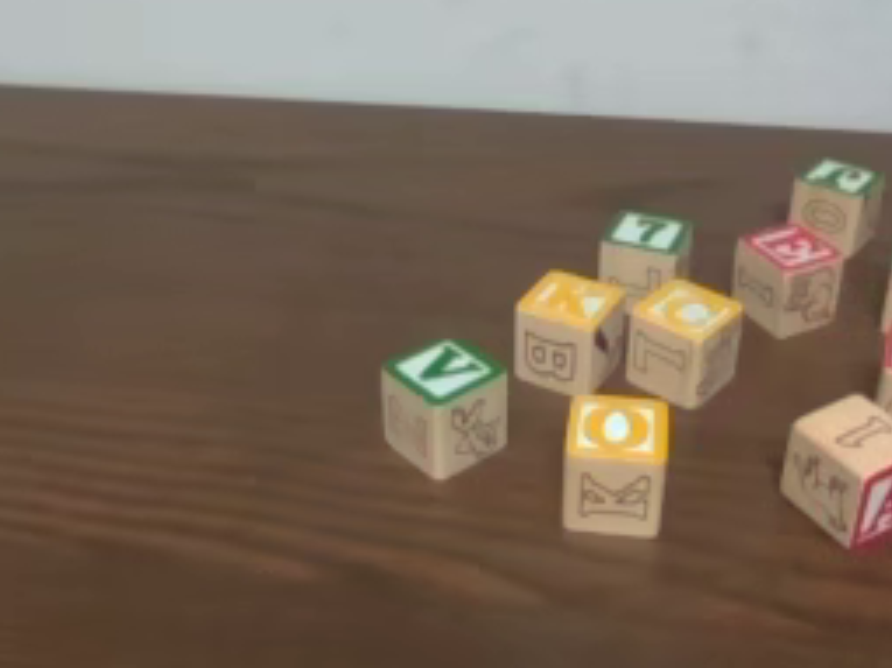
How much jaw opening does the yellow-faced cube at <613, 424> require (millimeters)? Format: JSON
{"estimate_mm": 29}
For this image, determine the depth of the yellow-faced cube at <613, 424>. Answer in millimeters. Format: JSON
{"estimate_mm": 340}
